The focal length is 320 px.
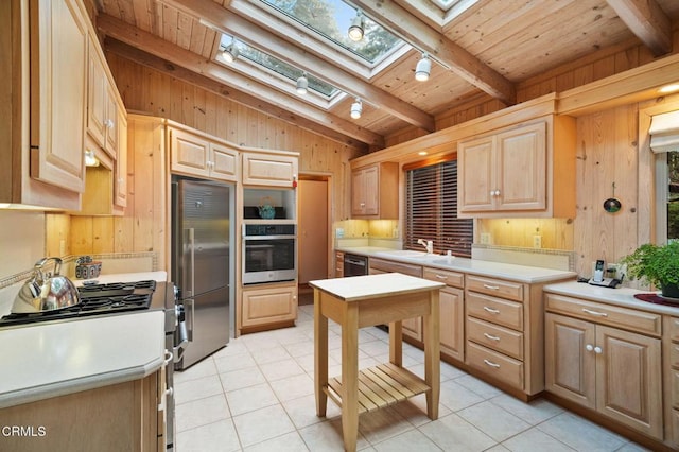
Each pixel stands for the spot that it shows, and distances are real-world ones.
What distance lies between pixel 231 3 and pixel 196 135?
46.4 inches

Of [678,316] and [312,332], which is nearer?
[678,316]

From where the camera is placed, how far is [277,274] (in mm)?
3867

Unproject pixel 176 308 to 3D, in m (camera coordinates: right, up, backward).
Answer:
(-1.05, -0.53, -2.04)

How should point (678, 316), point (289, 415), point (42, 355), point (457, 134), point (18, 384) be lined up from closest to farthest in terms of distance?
point (18, 384), point (42, 355), point (678, 316), point (289, 415), point (457, 134)

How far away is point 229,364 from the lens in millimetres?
2959

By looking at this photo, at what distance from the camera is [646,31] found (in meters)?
1.93

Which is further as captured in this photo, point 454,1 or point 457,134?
point 457,134

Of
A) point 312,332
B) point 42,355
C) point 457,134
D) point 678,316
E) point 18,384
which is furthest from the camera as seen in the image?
point 312,332

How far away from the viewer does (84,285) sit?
2.15 m

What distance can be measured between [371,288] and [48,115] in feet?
5.55

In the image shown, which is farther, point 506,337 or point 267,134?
point 267,134

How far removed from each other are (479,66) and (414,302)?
207cm

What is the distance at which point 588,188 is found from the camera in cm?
248

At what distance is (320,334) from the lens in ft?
7.03

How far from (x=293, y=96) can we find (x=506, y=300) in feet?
10.9

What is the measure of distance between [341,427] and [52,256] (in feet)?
7.29

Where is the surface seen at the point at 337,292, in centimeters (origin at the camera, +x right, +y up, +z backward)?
(-1, -40, -191)

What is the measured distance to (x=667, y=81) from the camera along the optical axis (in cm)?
189

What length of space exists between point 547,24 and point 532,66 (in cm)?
48

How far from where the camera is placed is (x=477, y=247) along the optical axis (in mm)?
3311

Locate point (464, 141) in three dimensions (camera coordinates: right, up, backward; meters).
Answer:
(1.23, 0.83, -3.12)

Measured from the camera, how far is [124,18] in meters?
2.97
